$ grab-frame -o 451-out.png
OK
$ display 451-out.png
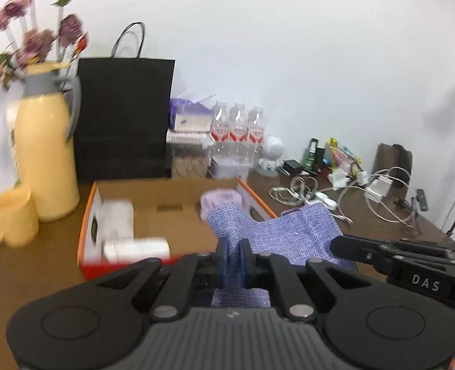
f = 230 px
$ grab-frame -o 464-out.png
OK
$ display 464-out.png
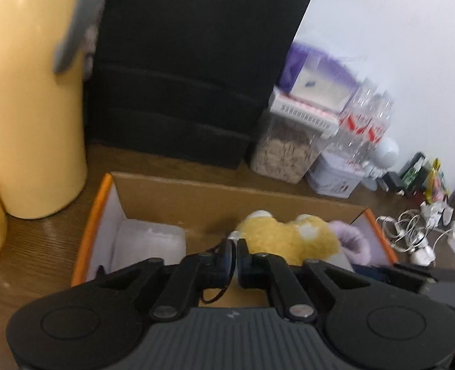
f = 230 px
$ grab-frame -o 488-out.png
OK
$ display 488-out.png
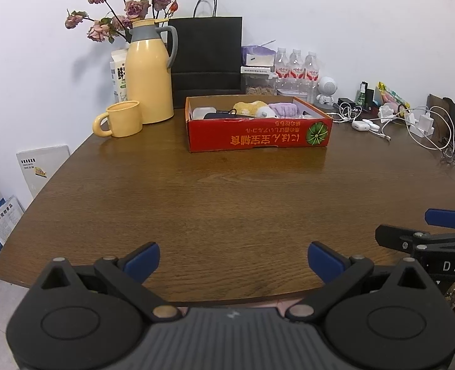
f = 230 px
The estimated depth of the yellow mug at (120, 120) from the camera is 0.534 m.
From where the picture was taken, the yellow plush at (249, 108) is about 0.601 m away.
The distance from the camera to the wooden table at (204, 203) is 0.343 m.
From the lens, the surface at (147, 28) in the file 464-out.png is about 0.230 m away.
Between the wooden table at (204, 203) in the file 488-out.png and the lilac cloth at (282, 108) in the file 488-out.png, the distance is 0.396 m.
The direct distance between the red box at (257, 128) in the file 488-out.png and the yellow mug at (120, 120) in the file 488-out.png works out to 0.343 m.
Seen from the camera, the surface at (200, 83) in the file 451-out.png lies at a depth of 0.639 m.
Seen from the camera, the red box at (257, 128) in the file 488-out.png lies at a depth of 0.463 m.
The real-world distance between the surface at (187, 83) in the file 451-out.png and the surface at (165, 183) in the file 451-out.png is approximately 0.326 m.
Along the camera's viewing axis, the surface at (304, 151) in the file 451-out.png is 0.882 m out.
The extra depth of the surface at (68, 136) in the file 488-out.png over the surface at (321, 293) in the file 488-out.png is 0.827 m.
